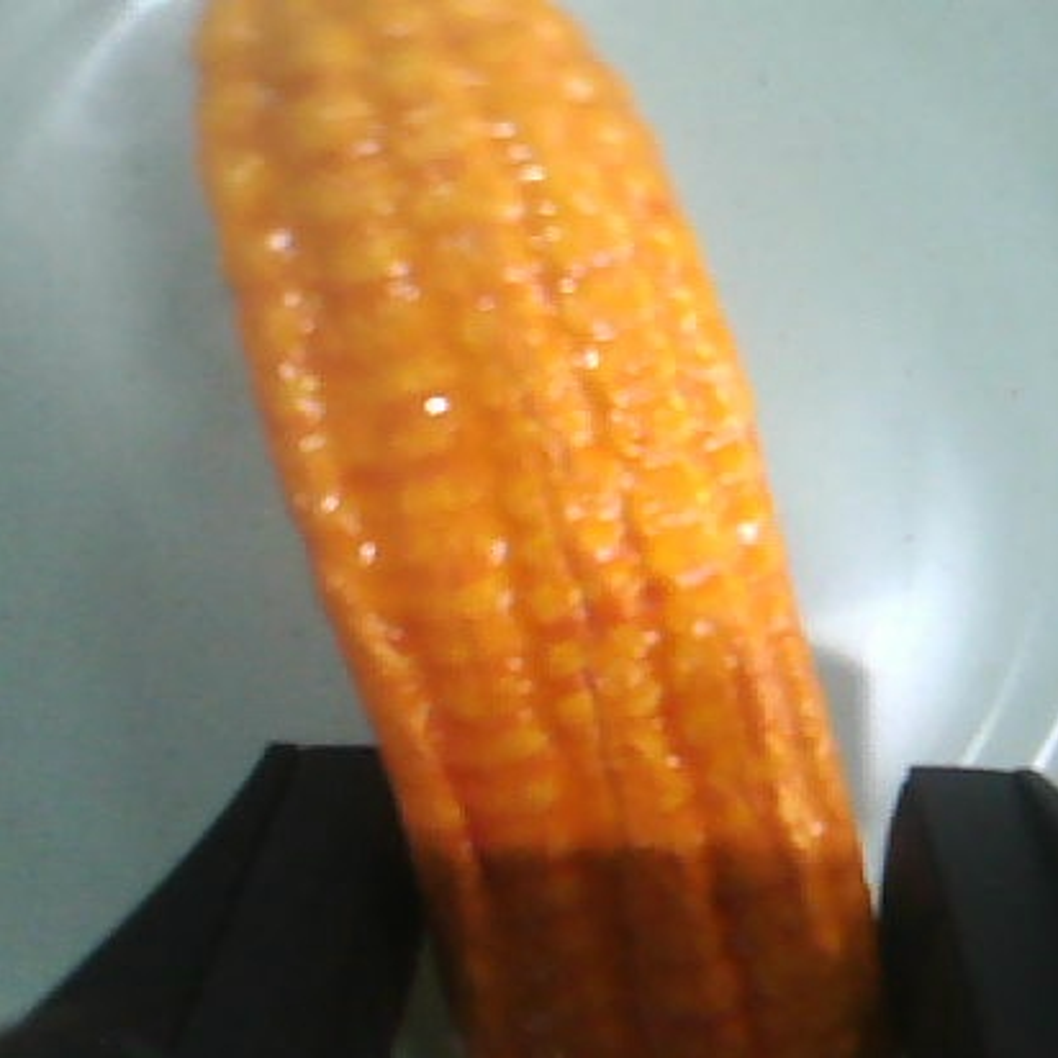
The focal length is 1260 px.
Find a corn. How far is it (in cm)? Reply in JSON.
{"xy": [504, 386], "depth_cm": 9.2}
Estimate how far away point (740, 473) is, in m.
0.100
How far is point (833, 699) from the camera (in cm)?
13.8
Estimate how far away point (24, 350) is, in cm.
11.8
